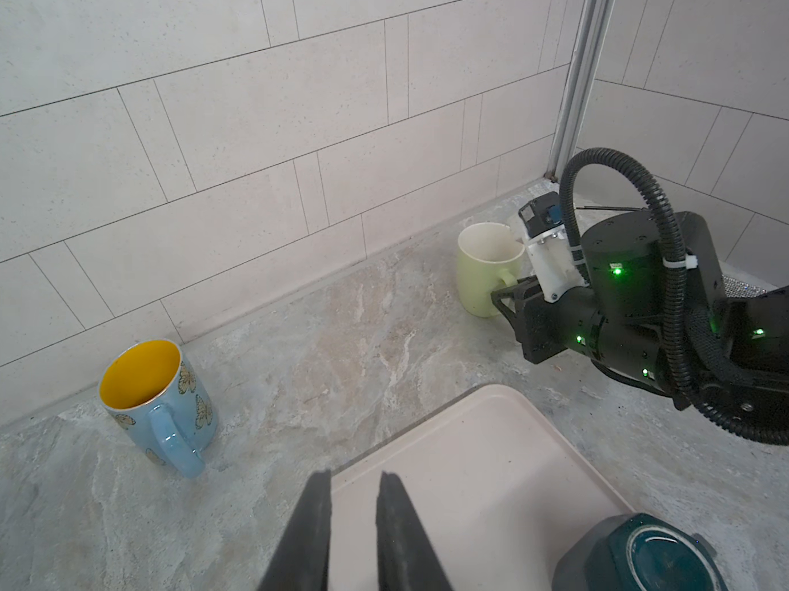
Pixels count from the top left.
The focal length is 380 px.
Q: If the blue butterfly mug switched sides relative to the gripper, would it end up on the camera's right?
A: yes
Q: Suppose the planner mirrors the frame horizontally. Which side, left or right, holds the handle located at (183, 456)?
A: right
